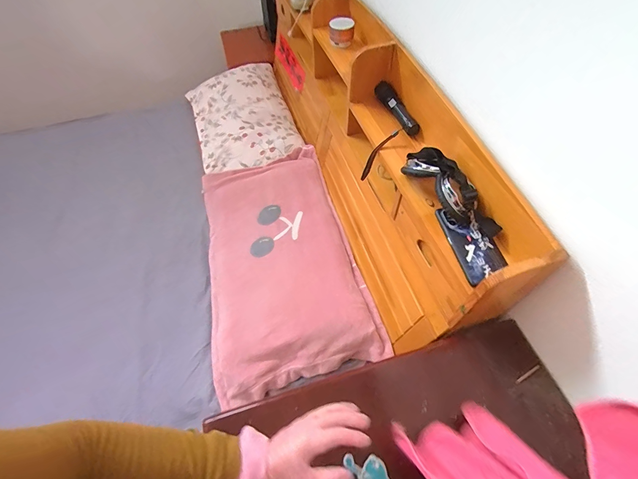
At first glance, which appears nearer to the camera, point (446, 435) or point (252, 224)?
point (446, 435)

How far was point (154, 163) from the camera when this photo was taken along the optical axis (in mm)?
1468

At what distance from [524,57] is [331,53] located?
119.9 centimetres

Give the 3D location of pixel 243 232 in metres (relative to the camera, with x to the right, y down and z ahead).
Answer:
(-0.256, -0.024, 1.076)

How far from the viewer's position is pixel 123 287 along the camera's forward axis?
1143 mm

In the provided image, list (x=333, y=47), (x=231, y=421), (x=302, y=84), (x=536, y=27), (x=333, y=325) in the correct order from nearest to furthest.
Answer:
(x=231, y=421), (x=333, y=325), (x=333, y=47), (x=302, y=84), (x=536, y=27)

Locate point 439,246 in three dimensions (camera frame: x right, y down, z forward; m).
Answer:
(0.223, 0.012, 0.590)

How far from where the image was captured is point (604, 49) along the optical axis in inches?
51.46

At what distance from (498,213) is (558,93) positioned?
4.352 feet

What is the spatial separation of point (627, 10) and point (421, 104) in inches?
49.59

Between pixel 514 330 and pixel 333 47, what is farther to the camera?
pixel 333 47

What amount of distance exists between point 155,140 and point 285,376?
122.7 centimetres

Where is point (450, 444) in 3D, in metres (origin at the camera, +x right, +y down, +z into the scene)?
(0.193, 0.300, 0.466)

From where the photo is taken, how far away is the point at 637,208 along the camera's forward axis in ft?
3.670

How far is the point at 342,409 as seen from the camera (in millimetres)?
457

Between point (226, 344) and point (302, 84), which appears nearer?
point (226, 344)

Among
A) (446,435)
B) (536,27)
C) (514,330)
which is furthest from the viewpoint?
(536,27)

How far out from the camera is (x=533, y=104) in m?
1.541

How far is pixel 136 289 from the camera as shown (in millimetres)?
1114

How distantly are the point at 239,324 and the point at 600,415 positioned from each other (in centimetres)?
71.8

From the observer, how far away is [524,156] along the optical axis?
155.4cm

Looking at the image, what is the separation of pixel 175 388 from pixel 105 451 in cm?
58.7

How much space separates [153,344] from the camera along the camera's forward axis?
3.151ft
